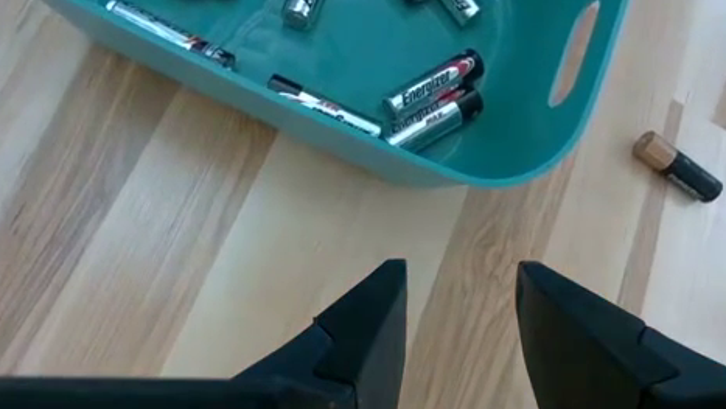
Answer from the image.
Who's farther from the camera here, the spot at pixel (x=642, y=364) or the spot at pixel (x=684, y=244)?
(a) the spot at pixel (x=642, y=364) (b) the spot at pixel (x=684, y=244)
(b) the spot at pixel (x=684, y=244)
Depth reading at the spot at pixel (x=277, y=216)?
(a) 17 in (b) 4 in (c) 8 in
(c) 8 in
What's nearer the camera in this picture, the spot at pixel (x=255, y=355) or the spot at pixel (x=687, y=59)?
(a) the spot at pixel (x=687, y=59) (b) the spot at pixel (x=255, y=355)
(b) the spot at pixel (x=255, y=355)
How far from the camera would you say the spot at pixel (x=349, y=353) is?
(a) 23 in (b) 3 in (c) 11 in (d) 5 in
(b) 3 in
